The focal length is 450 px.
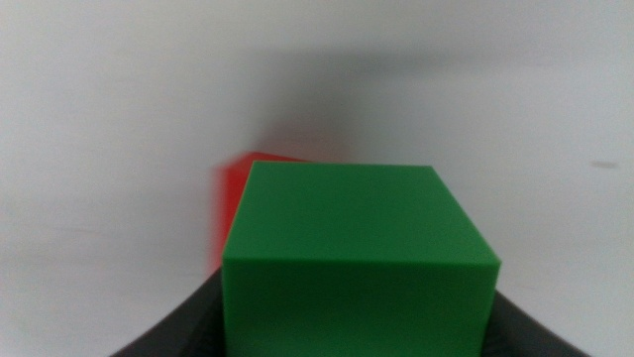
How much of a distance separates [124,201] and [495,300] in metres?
0.18

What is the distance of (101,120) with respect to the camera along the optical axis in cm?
21.2

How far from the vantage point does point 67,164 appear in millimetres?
217

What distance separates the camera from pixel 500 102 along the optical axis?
20.1 cm

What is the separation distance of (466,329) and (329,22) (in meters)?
0.15

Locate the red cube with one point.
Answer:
[236,202]

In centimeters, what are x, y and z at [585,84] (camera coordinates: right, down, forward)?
(12.2, -4.2, 19.8)

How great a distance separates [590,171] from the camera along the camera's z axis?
203 millimetres

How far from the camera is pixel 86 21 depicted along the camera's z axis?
20.6cm

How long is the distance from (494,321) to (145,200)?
6.88 inches

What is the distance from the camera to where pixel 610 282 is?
8.27 inches

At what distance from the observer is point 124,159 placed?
0.21 meters

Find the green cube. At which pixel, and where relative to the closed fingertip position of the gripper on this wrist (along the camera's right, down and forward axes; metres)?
[358,259], offset (0.001, -0.018, -0.036)

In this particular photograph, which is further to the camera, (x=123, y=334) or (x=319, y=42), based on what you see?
(x=123, y=334)

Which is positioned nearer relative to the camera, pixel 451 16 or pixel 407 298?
pixel 407 298

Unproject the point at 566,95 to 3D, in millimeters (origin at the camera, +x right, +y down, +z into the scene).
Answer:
(113, -38, 199)

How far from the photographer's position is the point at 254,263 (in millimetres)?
84

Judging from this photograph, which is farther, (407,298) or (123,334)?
(123,334)

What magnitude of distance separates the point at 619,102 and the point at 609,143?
1.8 centimetres
